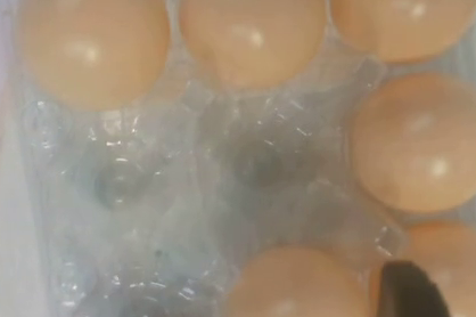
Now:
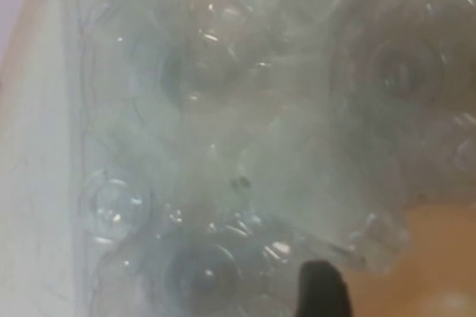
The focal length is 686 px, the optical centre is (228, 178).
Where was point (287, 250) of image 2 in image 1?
[192, 292]
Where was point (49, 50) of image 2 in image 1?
[6, 184]
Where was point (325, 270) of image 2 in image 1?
on the gripper
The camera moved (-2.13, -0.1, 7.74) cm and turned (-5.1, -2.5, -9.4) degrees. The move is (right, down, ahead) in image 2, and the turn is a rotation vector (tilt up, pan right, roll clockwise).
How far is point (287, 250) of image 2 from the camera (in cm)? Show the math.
Same point in image 1: (192, 292)
Lens distortion: small
Without the rotation = (192, 292) rotated by (5.1, 2.5, 9.4) degrees = (209, 225)
Disparity in x = 209 - 287 = -78 px
Pixels from centre = 209 - 228 = -19 px
Depth = (focal length * move right - pixels from centre * move ahead) / disparity = (686 * (-2.13) - (-19) * 7.74) / (-78) = (-1461.18 - (-147.06)) / (-78) = -1314.12 / (-78) = 16.8 cm
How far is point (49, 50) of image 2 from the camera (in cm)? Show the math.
Same point in image 1: (6, 184)
Lens distortion: small
Without the rotation = (6, 184) rotated by (5.1, 2.5, 9.4) degrees = (44, 90)
Disparity in y = 90 - 50 = 40 px
Pixels from centre = 90 - 178 = -88 px
Depth = (focal length * move down - pixels from centre * move ahead) / disparity = (686 * (-0.1) - (-88) * 7.74) / 40 = (-68.6 - (-681.12)) / 40 = 612.52 / 40 = 15.3 cm
